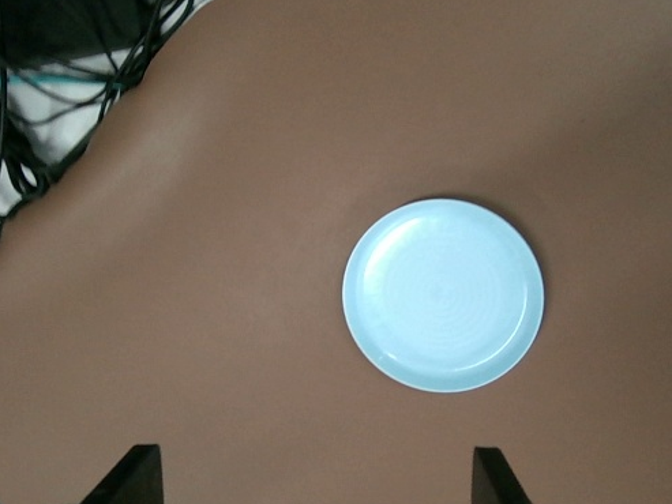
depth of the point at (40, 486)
27.0 in.

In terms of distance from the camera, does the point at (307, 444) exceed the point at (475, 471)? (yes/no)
Yes.

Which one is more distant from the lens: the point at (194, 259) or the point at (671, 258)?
The point at (194, 259).

